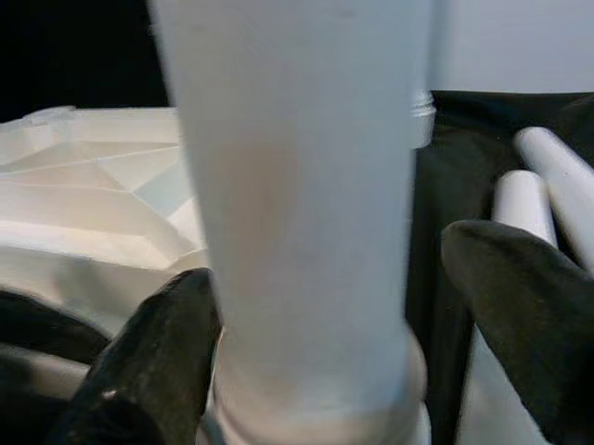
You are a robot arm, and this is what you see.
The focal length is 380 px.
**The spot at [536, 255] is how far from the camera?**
around 7.3 cm

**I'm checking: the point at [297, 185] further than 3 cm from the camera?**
yes

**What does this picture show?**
It shows a close-up of a pale cylindrical object between two dark gripper fingers, with other white objects around it.

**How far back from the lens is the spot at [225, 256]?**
around 6.7 cm

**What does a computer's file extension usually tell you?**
The type of file

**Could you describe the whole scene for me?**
A large, pale cylindrical object stands upright in the middle, very close to the camera, with a dark gripper finger on each side. To the left is a white molded object with angled ridges, and to the right are some white rod-like pieces against black material. The background is black at the upper left and pale grey at the upper right.

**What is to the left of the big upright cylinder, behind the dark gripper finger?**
A white tray-like object with angled ridges

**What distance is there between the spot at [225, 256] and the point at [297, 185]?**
around 2.0 cm

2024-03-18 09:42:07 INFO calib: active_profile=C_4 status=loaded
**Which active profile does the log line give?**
The active profile is C_4.

